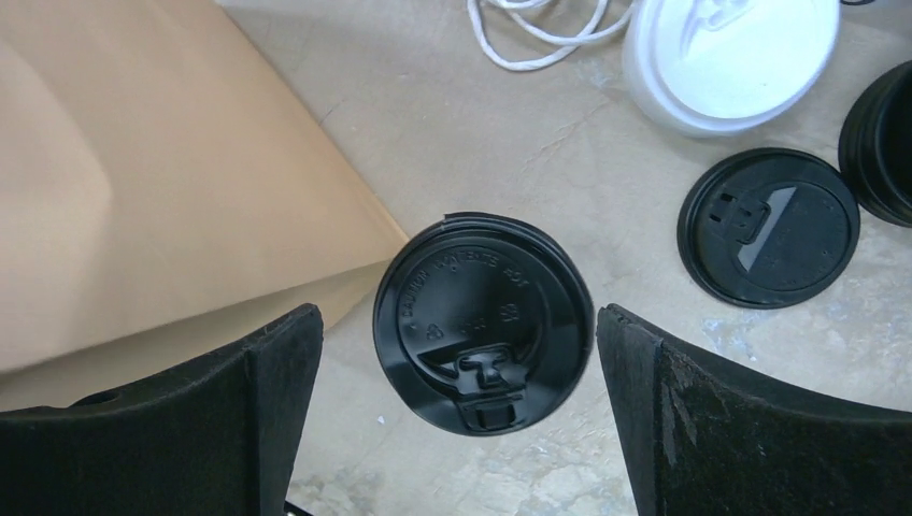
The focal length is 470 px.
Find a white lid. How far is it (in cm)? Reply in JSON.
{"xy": [731, 54], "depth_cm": 21.4}
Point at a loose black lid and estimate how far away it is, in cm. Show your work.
Position in the image: (769, 228)
Opposite edges: (768, 148), (768, 307)
Apparent span = 307 - 148 = 159 px
Actual span ≈ 8.6 cm
Depth = focal length × actual span / apparent span = 470 × 8.6 / 159 = 25.4 cm
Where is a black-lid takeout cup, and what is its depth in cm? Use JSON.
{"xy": [484, 323], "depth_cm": 17.5}
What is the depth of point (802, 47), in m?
0.208
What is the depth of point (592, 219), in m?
0.278
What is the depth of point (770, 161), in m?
0.242
